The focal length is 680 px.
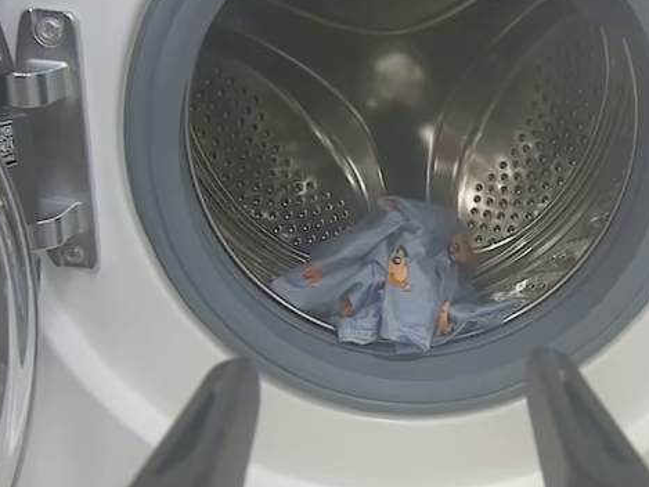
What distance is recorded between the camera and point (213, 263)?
0.400m

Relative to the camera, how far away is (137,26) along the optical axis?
0.346 m

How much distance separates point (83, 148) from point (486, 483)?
0.330m

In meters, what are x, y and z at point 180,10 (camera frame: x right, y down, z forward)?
(-0.069, -0.113, 0.336)

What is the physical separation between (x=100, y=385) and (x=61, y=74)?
0.185 meters

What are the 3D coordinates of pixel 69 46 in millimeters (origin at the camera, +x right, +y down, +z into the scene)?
(-123, -96, 344)

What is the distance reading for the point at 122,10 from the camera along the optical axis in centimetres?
34.0

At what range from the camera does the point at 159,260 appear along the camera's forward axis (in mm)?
397

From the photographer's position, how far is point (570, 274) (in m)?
0.434

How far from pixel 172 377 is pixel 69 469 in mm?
91

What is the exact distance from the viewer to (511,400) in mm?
430

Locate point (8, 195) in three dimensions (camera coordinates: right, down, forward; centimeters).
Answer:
(-9.3, -1.4, 21.1)

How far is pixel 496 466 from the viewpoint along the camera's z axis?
448 millimetres

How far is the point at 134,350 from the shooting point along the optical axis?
16.56 inches

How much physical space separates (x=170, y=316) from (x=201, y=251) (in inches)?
1.84

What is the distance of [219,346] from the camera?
16.48 inches

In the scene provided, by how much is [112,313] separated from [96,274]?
1.02 inches

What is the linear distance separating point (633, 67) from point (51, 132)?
0.311 meters
